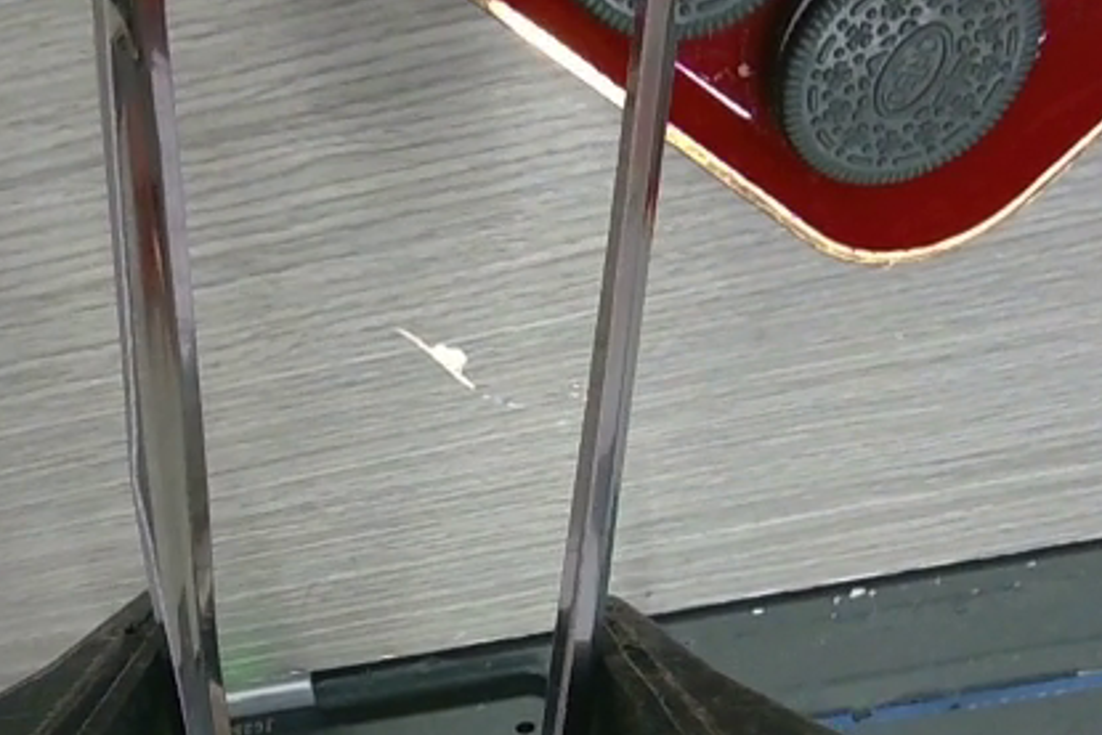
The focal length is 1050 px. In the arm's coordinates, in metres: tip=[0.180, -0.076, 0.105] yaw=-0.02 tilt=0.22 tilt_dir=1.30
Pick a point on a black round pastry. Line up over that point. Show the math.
Black round pastry: at (914, 35)
Where the gripper would land: (366, 286)
Error right in the picture: about 0.096 m
Error up in the picture: about 0.057 m
Picture right, in the arm's axes = (cos(yaw), sin(yaw)) = (cos(-0.02), sin(-0.02)) = (1.000, -0.020)
Picture up, in the arm's axes = (-sin(yaw), cos(yaw)) = (0.020, 1.000)
Move = error right * picture right + error up * picture up = 0.096 * (1.000, -0.020) + 0.057 * (0.020, 1.000) = (0.097, 0.055) m
New position = tip + move = (0.180, -0.076) + (0.097, 0.055) = (0.277, -0.021) m
Distance to move = sqrt(0.097^2 + 0.055^2) = 0.112 m
Lined up before the move (within 0.02 m)? 0.112 >= 0.02, so no
